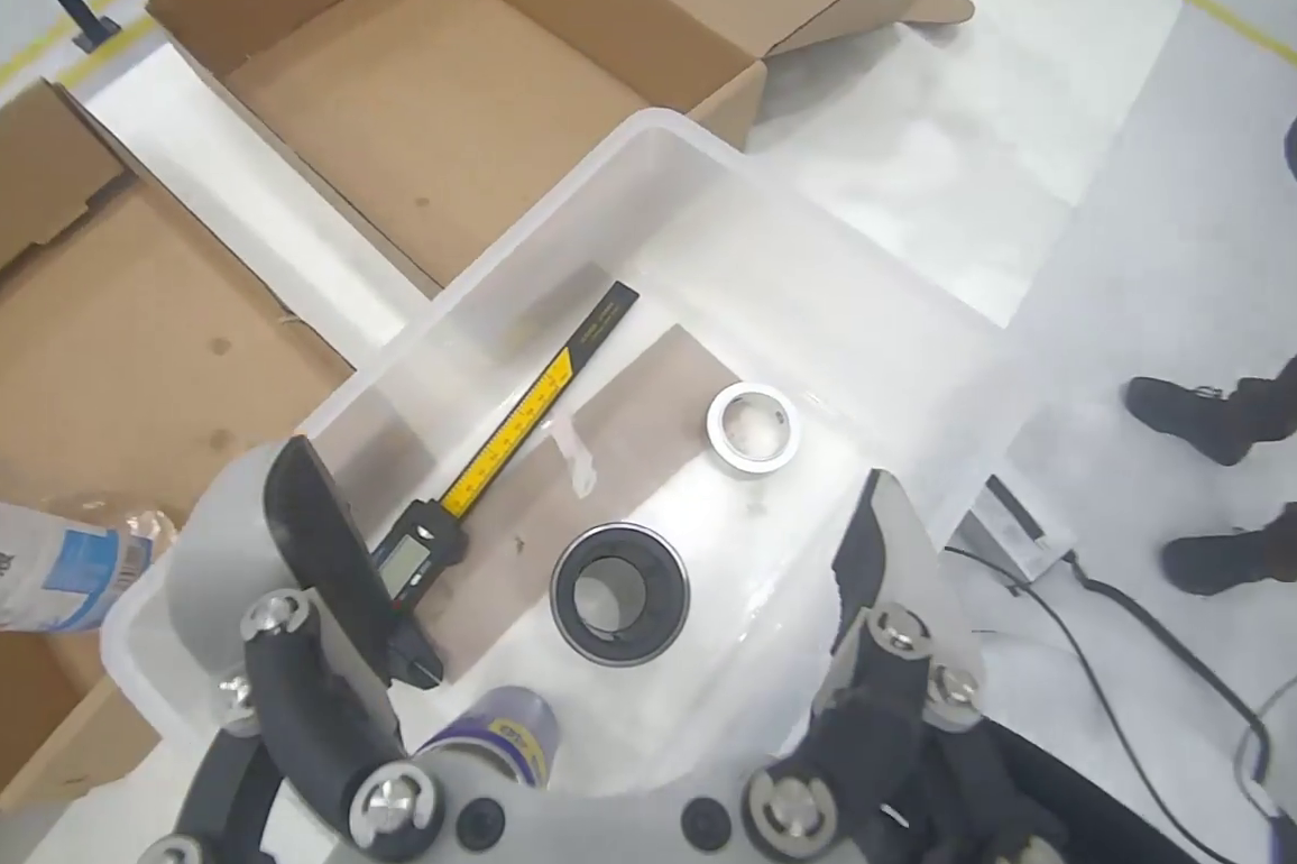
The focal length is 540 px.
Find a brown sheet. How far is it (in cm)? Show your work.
Position in the image: (625, 410)
Opposite edges: (425, 627), (715, 357)
Span in the image = sqrt((715 - 425)^2 + (627 - 357)^2) = 396 px
Actual span ≈ 20.7 cm
Distance from the camera = focal length * actual span / span in the image = 540 * 20.7 / 396 = 28.2 cm
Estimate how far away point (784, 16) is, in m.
0.303
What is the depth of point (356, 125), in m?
0.350
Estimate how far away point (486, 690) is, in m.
0.250
